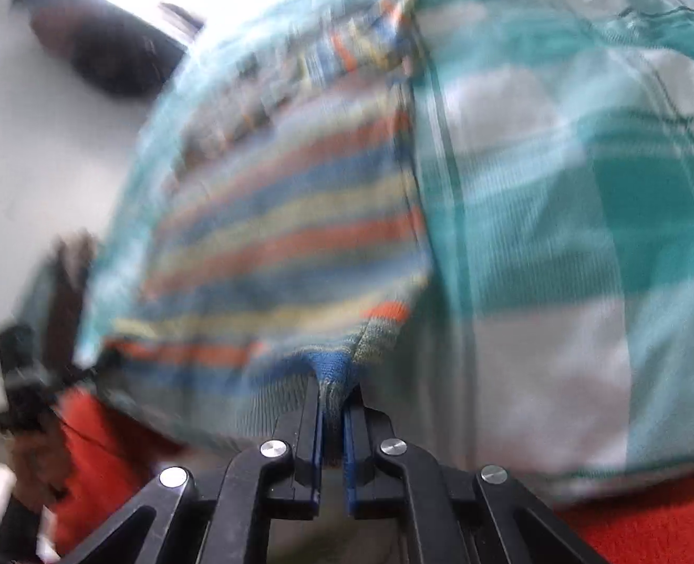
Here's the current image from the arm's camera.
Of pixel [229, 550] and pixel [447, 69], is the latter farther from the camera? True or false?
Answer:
true
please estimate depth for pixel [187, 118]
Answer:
52.3 centimetres
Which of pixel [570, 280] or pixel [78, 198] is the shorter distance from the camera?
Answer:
pixel [570, 280]
